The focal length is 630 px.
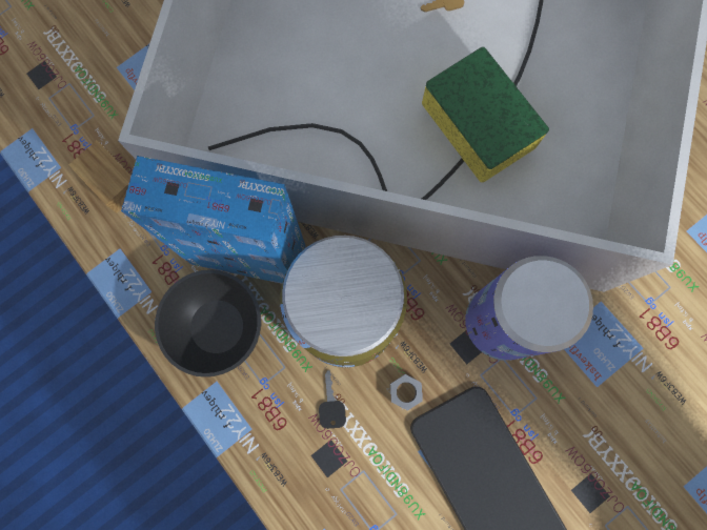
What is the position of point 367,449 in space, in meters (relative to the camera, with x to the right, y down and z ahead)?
(0.012, 0.155, 0.526)

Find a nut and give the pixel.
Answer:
(417, 389)

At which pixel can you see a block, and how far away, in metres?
(102, 175), 0.547 metres

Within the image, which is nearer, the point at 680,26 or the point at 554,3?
the point at 680,26

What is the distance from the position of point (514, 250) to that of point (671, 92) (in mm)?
168

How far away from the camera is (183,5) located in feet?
1.633

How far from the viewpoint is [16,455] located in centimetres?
114.3

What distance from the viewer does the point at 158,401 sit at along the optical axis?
1163 millimetres

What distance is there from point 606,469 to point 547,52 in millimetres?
373

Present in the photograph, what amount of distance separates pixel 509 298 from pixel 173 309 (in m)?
0.279

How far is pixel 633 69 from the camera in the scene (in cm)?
58.9

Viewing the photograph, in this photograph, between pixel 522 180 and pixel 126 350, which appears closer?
pixel 522 180

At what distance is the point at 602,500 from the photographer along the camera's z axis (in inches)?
20.40

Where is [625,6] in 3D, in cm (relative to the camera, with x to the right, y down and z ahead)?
(25.5, -24.2, 60.1)

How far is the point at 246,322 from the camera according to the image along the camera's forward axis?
0.539 metres

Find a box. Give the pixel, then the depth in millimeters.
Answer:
[216,218], 386 millimeters

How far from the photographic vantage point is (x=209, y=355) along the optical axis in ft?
1.754

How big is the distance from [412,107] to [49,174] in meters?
0.346

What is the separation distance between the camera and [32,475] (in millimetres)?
1136

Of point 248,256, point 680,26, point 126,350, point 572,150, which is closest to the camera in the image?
point 248,256
